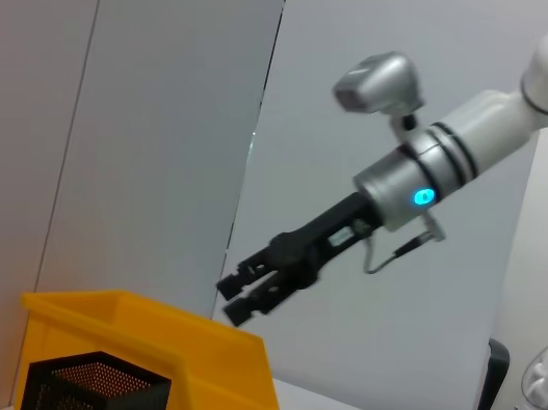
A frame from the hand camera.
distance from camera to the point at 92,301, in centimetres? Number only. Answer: 64.2
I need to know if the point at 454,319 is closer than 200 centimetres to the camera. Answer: yes
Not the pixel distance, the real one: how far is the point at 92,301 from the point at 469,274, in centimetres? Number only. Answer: 51.9
